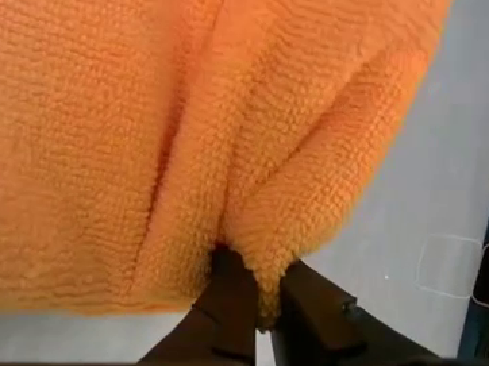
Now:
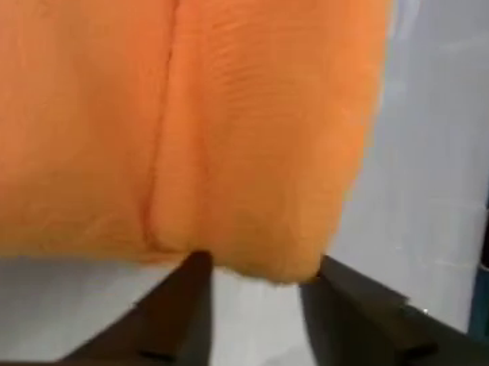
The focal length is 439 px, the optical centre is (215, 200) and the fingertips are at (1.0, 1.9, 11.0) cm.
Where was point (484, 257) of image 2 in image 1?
[476, 290]
